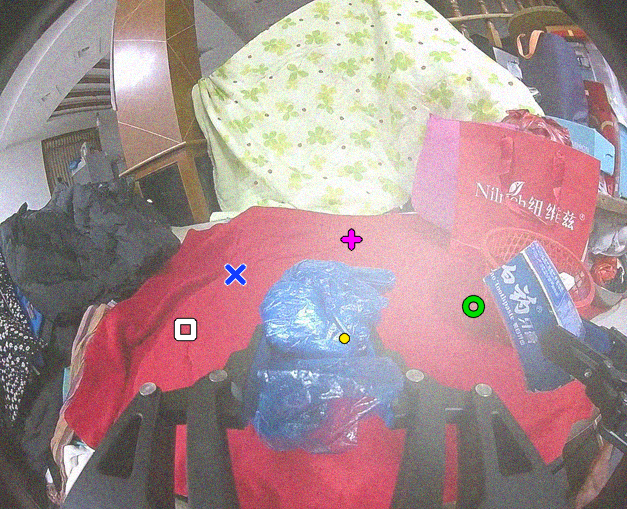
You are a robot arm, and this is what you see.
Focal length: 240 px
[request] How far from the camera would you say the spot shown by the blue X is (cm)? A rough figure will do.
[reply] 64 centimetres
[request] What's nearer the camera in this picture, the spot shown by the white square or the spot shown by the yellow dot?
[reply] the spot shown by the yellow dot
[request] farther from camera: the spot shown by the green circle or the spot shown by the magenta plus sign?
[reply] the spot shown by the magenta plus sign
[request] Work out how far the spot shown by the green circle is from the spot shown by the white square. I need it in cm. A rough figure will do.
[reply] 59 centimetres
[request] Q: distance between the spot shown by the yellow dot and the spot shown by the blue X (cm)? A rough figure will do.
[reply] 58 centimetres
